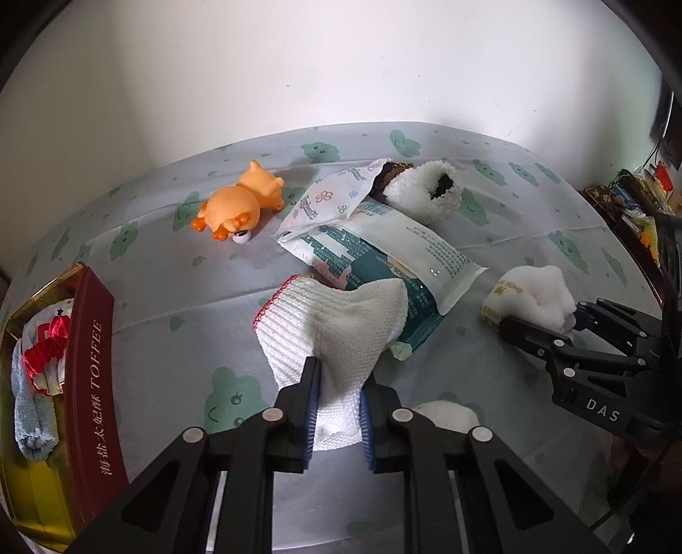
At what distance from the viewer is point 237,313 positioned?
174 millimetres

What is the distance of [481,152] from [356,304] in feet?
1.28

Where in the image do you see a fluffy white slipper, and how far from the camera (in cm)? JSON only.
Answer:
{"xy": [426, 192], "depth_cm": 19.1}

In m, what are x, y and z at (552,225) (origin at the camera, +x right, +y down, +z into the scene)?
(0.274, -0.087, 0.238)

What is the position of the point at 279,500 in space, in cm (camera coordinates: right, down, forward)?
(-2.9, 10.8, 10.4)

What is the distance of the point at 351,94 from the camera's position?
1.009 feet

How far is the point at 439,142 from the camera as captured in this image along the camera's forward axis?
0.33 meters

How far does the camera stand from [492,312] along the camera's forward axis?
15.7 cm

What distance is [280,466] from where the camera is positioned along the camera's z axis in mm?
64

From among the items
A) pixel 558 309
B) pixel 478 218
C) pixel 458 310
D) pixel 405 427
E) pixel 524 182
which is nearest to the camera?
pixel 405 427

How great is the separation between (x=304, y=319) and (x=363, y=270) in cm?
5.1

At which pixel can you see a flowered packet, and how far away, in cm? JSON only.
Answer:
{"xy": [328, 200], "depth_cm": 18.6}

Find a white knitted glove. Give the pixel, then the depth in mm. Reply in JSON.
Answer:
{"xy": [337, 324], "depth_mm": 121}

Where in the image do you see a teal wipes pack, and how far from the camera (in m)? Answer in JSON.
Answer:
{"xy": [397, 264], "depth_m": 0.154}

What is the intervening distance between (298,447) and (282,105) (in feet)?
1.33

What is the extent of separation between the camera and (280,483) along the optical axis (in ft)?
0.36

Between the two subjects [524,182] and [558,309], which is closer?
[558,309]

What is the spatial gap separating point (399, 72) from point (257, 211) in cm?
32.3

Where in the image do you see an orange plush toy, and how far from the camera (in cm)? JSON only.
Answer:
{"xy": [239, 205], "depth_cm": 19.1}

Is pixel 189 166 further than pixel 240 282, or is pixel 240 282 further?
pixel 189 166

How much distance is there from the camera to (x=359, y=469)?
11.5 centimetres

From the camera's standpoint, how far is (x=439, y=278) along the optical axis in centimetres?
14.9

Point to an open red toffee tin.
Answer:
[92,362]
